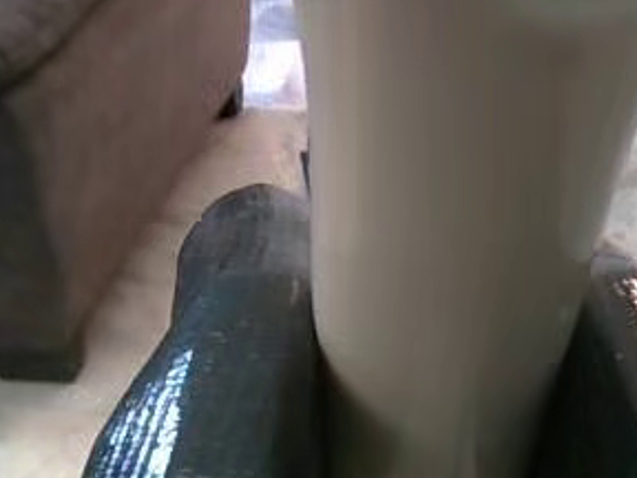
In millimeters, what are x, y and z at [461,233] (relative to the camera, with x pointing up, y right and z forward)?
(0, 10, 60)

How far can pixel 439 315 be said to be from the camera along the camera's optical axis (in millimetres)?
65

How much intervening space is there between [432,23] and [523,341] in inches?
0.98

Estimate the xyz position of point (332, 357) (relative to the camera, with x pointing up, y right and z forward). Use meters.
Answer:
(-0.009, 0.001, 0.072)

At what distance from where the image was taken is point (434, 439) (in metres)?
0.074

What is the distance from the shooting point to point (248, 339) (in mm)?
68

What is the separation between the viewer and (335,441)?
77 mm

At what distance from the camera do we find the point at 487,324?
2.58 inches

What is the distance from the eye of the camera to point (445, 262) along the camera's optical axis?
0.202ft

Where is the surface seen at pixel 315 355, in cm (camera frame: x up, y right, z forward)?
(-0.9, 0.0, 7.2)

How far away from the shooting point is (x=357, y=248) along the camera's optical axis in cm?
6.4

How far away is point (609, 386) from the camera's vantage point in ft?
0.211

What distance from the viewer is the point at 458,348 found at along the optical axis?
0.067 metres

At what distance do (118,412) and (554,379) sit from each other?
0.035 m
